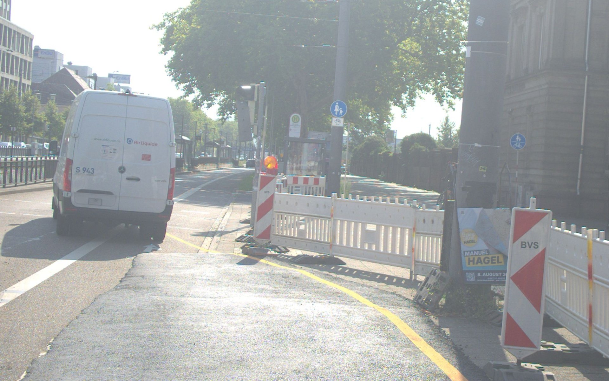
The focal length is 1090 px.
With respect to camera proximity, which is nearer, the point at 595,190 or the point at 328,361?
the point at 328,361

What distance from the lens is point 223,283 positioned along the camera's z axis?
45.4ft

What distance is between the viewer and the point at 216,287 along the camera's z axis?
43.9 feet

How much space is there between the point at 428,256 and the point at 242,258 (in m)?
3.43

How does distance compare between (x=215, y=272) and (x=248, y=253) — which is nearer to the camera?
(x=215, y=272)

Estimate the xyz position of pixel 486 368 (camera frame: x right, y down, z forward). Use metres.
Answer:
(1.48, 1.46, 8.75)

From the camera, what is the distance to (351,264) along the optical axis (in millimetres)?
17071

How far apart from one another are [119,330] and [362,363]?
2.75 m

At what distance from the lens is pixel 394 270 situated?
56.4ft

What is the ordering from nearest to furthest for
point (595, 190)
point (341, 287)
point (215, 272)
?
point (341, 287), point (215, 272), point (595, 190)

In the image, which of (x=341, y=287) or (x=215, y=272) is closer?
(x=341, y=287)

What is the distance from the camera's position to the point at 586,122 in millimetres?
39808

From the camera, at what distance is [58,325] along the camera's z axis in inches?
407

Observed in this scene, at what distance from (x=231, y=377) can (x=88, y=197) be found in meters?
11.2

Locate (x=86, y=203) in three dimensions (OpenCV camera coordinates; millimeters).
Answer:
(-3673, 295, 18474)

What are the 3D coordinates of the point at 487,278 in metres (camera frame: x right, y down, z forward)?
(1.94, 0.96, 11.42)

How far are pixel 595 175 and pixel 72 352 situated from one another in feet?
110

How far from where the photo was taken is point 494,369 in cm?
875

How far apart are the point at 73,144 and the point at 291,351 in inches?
530

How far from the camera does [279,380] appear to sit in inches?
303

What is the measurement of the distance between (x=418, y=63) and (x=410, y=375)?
55705 mm

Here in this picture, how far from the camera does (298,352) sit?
28.5 ft

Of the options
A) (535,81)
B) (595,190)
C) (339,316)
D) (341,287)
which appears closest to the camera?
(339,316)
